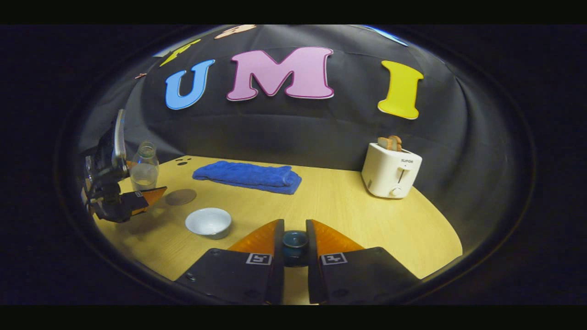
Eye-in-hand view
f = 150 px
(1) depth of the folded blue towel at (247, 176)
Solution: 42.9 centimeters.
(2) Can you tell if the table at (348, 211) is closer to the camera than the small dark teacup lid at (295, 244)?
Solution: No.
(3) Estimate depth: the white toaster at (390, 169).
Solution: 31.4 centimeters.
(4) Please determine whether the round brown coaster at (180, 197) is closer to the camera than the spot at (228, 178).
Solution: Yes.
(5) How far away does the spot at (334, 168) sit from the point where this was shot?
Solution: 57.4 centimeters.
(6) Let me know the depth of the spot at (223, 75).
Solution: 40.0 centimeters.
